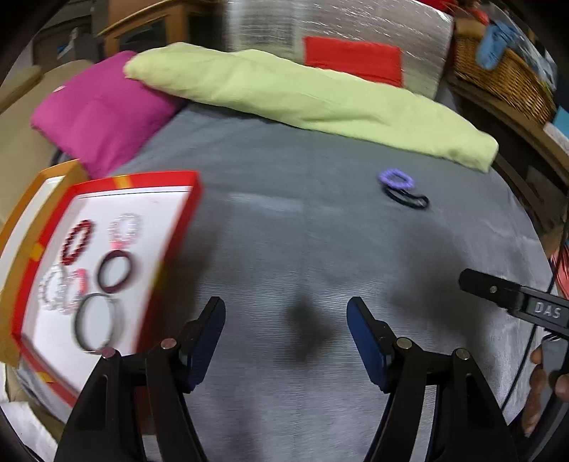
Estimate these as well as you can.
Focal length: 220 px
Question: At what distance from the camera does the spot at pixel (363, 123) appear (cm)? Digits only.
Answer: 35.5

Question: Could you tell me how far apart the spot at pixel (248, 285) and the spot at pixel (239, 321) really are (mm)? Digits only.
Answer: 32

